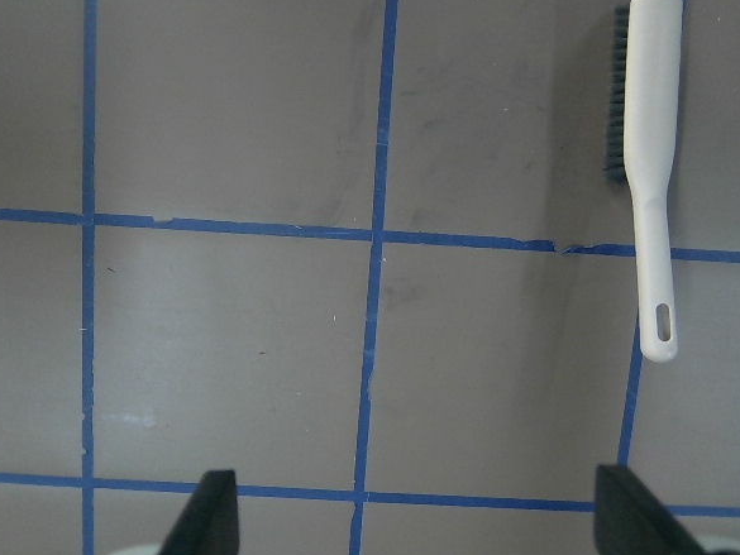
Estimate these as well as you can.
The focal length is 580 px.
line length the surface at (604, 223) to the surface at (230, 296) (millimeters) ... 331
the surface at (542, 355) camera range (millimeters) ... 524
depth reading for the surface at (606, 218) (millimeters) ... 505
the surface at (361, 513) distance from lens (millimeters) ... 546
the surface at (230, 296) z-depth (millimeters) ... 511
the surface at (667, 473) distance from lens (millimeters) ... 544
